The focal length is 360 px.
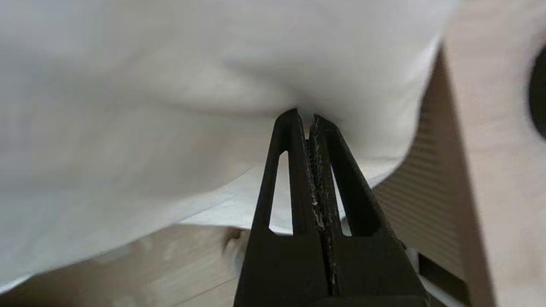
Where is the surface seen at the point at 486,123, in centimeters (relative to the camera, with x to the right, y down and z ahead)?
(9.5, -1.3, 15.6)

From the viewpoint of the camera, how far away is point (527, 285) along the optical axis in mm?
177

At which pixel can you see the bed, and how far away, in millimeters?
[369, 111], 143 millimeters

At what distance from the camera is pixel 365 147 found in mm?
151

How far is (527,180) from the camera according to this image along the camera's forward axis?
0.548 feet

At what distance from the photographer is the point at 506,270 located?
0.172 meters

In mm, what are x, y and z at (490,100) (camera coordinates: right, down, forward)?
(96, -24, 155)

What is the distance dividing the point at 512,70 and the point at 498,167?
0.144 ft

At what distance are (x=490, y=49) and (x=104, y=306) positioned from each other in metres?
0.734

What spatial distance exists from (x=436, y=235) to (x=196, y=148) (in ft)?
1.173

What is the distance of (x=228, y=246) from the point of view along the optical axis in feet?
2.297

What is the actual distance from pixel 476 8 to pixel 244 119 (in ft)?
0.362

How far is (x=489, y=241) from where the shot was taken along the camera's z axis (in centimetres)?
16.7

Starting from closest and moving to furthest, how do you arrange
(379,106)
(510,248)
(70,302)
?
(379,106)
(510,248)
(70,302)

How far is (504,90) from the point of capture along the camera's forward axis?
15.7 cm

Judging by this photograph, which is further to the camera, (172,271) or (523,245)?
(172,271)

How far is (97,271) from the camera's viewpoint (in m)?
0.658
